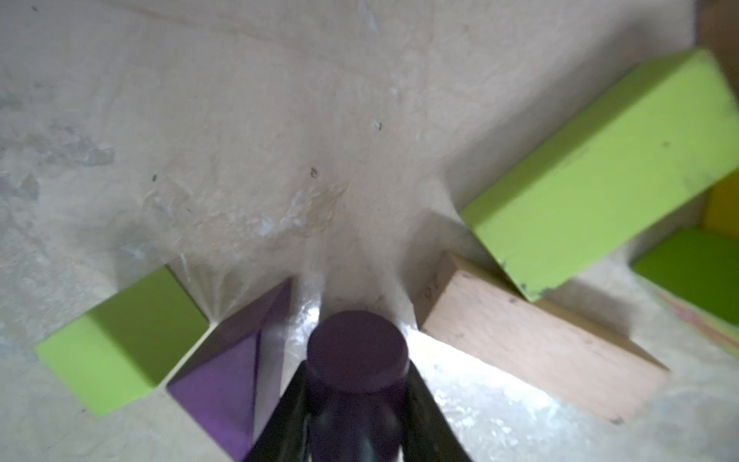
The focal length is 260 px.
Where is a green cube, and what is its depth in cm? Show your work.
Position in the image: (111, 355)
Edge pixels: (99, 304), (155, 387)
Size in pixels = sqrt((155 - 99)^2 + (387 - 304)^2) = 100 px
Real size: about 2.9 cm
Depth = focal length * real size / size in pixels = 260 * 2.9 / 100 = 7.5 cm
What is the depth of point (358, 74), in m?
0.077
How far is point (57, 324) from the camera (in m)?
0.117
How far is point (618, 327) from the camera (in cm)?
9.1
